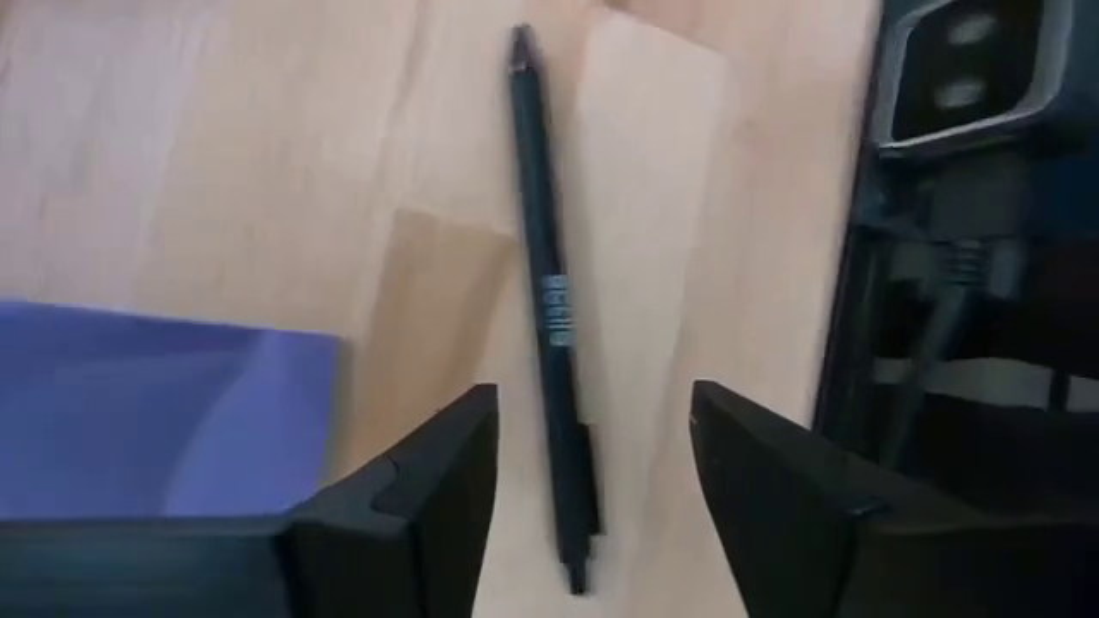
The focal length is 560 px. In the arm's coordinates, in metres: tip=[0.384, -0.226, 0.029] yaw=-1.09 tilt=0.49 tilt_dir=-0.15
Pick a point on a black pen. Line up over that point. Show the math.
Black pen: pixel (567, 431)
Spot straight below the gripper: (553, 394)
Error right in the picture ≈ 0.004 m
Error up in the picture ≈ -0.010 m
Picture right, in the arm's axes = (cos(yaw), sin(yaw)) = (cos(-1.09), sin(-1.09)) = (0.462, -0.887)
Picture up, in the arm's axes = (-sin(yaw), cos(yaw)) = (0.887, 0.462)
Move = error right · picture right + error up · picture up = 0.004 · (0.462, -0.887) + (-0.010) · (0.887, 0.462) = (-0.007, -0.008) m
New position = tip + move = (0.384, -0.226) + (-0.007, -0.008) = (0.377, -0.234) m
Distance to move = √((-0.007)² + (-0.008)²) = 0.011 m
Lined up to begin with (within 0.02 m)? 0.011 < 0.02, so yes
